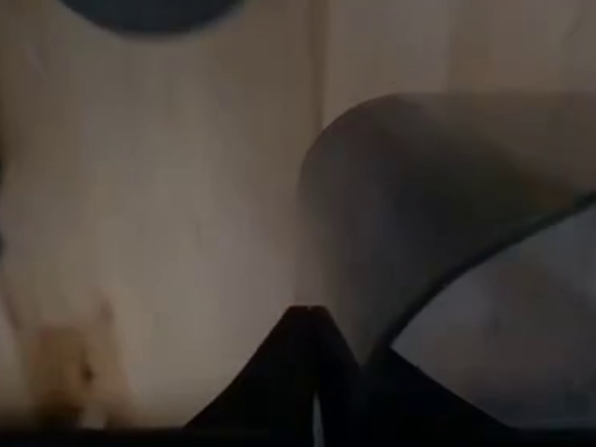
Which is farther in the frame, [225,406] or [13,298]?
[13,298]

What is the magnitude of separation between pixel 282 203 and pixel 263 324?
0.202ft

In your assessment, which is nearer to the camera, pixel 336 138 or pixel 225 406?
pixel 225 406

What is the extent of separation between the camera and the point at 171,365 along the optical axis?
0.797ft

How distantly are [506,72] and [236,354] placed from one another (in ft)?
0.562

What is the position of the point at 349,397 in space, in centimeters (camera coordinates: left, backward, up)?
(-0.7, -7.4, -2.5)

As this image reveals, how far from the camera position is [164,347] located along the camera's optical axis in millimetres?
238

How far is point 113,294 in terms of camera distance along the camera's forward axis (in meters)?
0.222

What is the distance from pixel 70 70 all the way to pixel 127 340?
0.120 metres

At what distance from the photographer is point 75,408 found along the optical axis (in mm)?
242

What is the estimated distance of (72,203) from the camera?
202 mm

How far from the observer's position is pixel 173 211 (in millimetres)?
211

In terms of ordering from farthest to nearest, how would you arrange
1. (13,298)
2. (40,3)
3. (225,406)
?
(13,298) > (40,3) > (225,406)

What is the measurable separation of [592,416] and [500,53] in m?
0.173

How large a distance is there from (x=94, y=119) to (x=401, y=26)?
12.0cm

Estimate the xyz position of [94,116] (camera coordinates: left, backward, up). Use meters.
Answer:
(0.076, -0.190, 0.040)

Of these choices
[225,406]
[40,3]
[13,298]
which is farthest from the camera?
[13,298]

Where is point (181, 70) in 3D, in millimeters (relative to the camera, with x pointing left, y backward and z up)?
(43, -189, 56)

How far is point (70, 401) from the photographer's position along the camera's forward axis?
240mm

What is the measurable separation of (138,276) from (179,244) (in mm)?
24

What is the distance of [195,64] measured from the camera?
0.189 meters

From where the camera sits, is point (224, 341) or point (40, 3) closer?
point (40, 3)

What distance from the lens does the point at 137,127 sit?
195 millimetres
